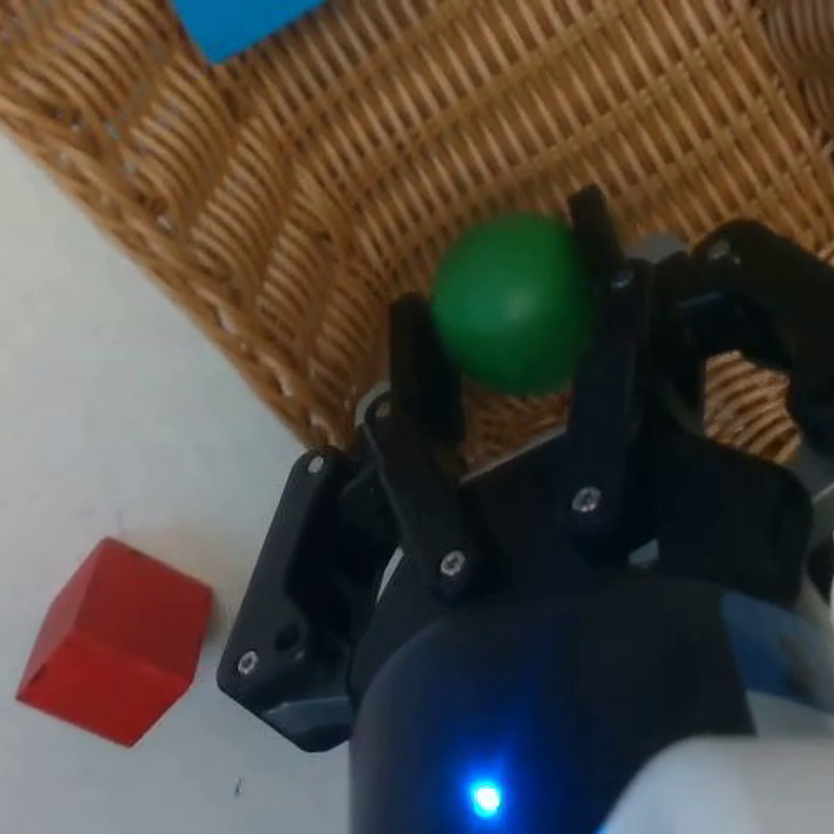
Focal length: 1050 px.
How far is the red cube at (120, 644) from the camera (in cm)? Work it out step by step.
Physical span: about 6.8 cm
Edges: (83, 727), (158, 561)
Span in the image = sqrt((158 - 83)^2 + (727 - 561)^2) = 182 px
Distance = focal length * physical span / span in the image = 1050 * 6.8 / 182 = 39.2 cm
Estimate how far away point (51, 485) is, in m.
0.399
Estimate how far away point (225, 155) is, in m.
0.289
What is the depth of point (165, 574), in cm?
42.0
